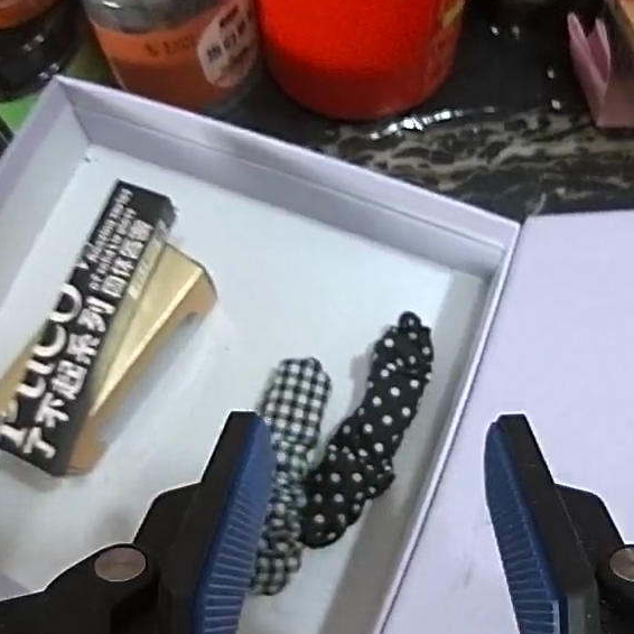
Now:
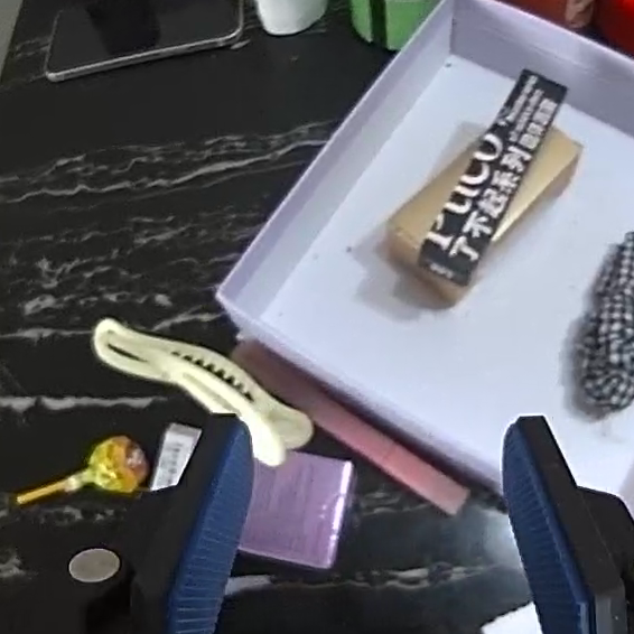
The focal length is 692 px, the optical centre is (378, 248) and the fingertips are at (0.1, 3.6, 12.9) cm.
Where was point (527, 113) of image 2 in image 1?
[112, 247]
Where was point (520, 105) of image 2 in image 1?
[106, 236]
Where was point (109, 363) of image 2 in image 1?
out of view
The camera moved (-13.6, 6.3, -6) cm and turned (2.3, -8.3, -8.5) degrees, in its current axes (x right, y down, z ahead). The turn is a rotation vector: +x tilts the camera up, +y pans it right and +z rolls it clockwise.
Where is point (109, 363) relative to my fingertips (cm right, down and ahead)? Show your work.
Same point in image 1: out of view, so can't triangulate
Estimated depth ≈ 30.9 cm
Right of the camera ≈ -12.8 cm
Down from the camera ≈ 5.5 cm
From the fingertips = (right, down, depth) − fingertips = (-12.8, 5.5, 30.9) − (0.1, 3.6, 12.9) = (-12.9, 1.9, 18.0) cm
Between the fingers? no
